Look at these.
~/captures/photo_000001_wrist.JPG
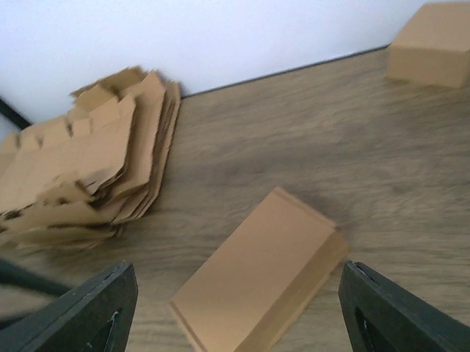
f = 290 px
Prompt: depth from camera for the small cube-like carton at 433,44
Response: 38.4 cm.

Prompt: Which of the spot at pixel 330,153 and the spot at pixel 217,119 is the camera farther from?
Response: The spot at pixel 217,119.

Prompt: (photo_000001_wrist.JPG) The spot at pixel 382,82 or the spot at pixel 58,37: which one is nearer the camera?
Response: The spot at pixel 382,82.

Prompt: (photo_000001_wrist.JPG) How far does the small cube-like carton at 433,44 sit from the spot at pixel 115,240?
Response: 55.1 cm.

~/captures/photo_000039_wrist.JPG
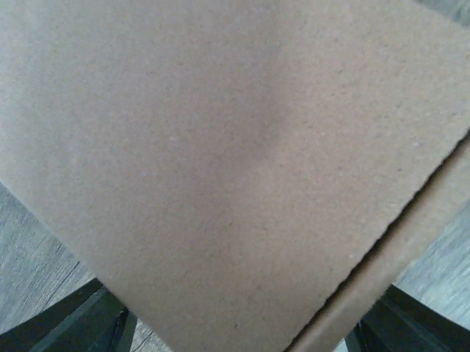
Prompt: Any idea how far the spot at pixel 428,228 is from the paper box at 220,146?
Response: 4.1 cm.

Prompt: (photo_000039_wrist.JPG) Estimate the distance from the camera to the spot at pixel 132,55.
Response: 6.2 cm.

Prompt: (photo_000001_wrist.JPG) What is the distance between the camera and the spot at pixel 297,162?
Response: 42.8 cm.

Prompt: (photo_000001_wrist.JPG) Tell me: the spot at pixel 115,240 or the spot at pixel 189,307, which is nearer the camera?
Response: The spot at pixel 189,307.

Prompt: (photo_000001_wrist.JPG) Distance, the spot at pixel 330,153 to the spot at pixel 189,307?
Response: 28.0 cm.

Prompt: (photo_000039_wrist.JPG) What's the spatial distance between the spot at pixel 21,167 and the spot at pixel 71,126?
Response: 1.8 cm.

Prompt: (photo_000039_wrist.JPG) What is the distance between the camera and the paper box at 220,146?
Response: 5.8 cm.

